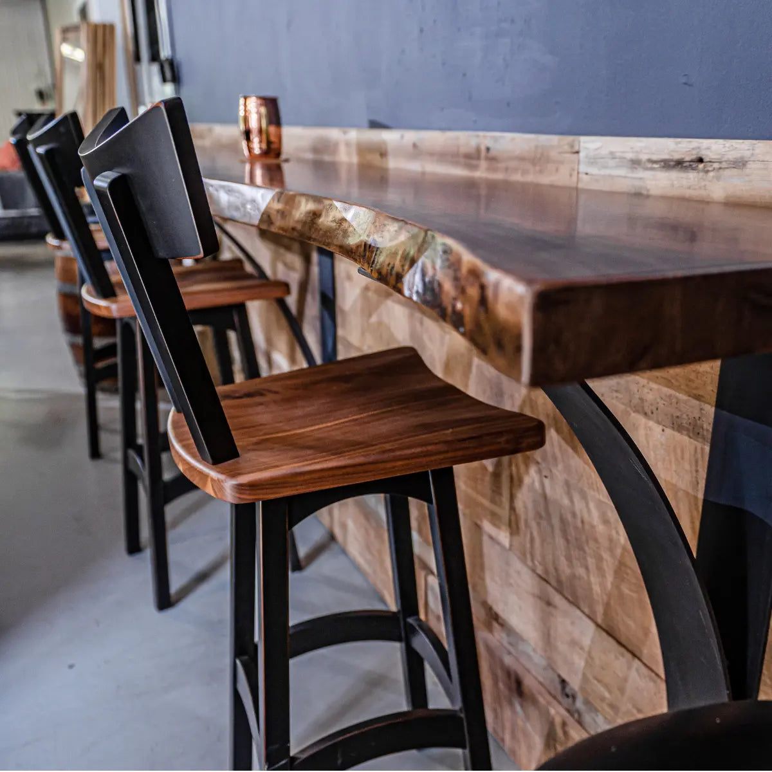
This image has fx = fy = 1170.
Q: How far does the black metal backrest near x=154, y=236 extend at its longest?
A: roughly 40cm
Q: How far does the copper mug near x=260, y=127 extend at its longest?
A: roughly 12cm
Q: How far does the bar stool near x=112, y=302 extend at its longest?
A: roughly 92cm
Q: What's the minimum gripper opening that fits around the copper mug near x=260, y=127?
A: roughly 7cm
